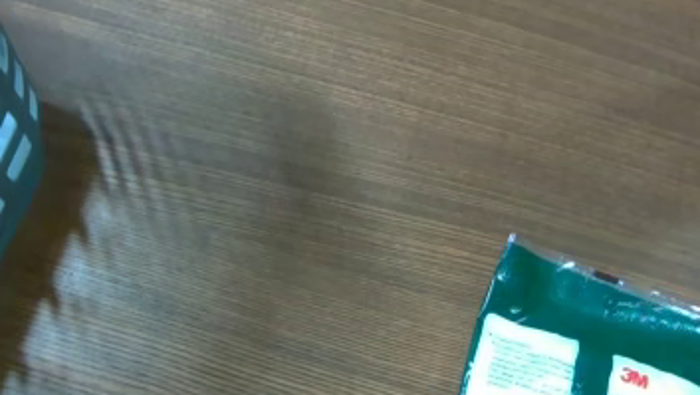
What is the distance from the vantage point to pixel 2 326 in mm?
330

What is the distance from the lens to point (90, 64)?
378mm

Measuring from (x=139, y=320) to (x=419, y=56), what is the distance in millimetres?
220

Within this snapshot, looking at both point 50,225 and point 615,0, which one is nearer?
point 50,225

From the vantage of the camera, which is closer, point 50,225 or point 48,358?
point 48,358

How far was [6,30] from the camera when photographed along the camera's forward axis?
1.248 feet

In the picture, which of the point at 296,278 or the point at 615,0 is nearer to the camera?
the point at 296,278

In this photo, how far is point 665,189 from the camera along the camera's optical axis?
380mm

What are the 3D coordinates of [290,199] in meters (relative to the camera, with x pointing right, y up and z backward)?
(-0.032, -0.001, -0.362)

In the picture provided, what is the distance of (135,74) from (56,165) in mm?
67

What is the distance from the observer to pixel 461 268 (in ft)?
1.17

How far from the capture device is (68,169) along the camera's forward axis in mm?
358

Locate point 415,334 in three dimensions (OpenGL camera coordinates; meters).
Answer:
(0.036, -0.073, -0.343)

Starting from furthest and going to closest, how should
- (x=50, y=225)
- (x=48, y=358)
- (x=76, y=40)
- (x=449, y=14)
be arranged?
(x=449, y=14)
(x=76, y=40)
(x=50, y=225)
(x=48, y=358)

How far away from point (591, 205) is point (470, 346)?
11.5cm

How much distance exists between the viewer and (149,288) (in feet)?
1.12

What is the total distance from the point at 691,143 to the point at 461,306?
7.32 inches

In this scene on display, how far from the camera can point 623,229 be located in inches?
14.58

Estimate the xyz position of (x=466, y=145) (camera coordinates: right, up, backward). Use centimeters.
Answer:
(7.0, 3.1, -38.0)

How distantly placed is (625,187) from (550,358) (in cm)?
12.0

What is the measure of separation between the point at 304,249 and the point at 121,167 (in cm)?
10.9

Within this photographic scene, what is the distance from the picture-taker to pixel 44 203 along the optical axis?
1.152ft

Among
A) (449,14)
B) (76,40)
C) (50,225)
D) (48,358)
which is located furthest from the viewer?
(449,14)
